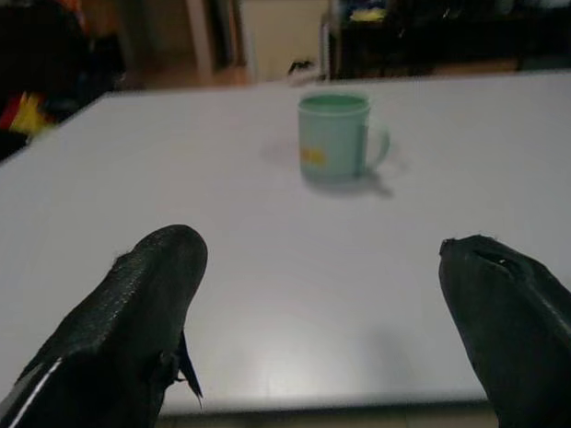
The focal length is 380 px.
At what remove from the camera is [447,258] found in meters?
0.097

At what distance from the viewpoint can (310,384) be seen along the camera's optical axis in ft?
0.698

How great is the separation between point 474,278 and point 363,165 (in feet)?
1.095

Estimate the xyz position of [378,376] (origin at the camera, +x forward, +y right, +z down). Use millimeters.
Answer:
(215, 53, 94)

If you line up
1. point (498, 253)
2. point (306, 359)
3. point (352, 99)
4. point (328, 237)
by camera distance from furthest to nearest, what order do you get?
1. point (352, 99)
2. point (328, 237)
3. point (306, 359)
4. point (498, 253)

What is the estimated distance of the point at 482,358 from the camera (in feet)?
0.265

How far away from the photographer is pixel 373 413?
0.665 feet

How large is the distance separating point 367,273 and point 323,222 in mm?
77

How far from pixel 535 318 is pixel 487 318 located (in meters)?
0.014

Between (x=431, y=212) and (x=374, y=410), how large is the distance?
20.7 centimetres

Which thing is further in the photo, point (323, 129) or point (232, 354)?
point (323, 129)

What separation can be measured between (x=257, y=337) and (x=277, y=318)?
20 mm

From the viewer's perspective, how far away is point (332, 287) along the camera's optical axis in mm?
275

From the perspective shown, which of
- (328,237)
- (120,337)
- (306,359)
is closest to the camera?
(120,337)

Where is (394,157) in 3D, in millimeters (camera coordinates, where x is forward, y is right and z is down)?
(453, 132, -67)

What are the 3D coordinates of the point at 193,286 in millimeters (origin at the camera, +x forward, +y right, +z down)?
(95, -23, 18)

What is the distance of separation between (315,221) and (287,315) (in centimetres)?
11.5

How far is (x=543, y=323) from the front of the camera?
0.063 meters

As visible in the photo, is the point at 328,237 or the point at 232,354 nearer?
the point at 232,354

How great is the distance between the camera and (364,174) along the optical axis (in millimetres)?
420

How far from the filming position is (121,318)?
6.2 cm

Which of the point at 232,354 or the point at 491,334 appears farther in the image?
the point at 232,354

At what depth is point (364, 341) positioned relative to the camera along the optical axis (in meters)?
0.235
